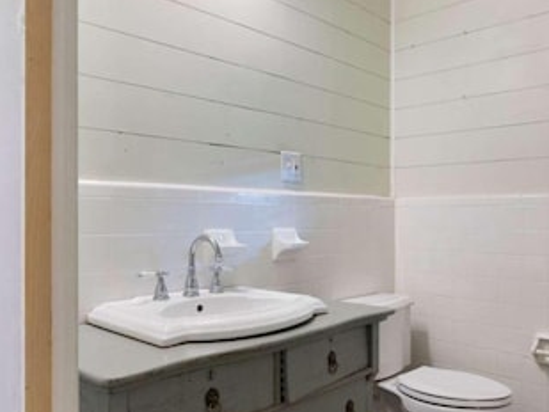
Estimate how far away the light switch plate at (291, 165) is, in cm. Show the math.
Opposite edges: (291, 151), (292, 184)
Actual size: about 14.1 cm
Apparent size = sqrt((292 - 291)^2 + (184 - 151)^2) = 33 px
Focal length: about 530 px
Depth = focal length * actual size / apparent size = 530 * 14.1 / 33 = 226.5 cm
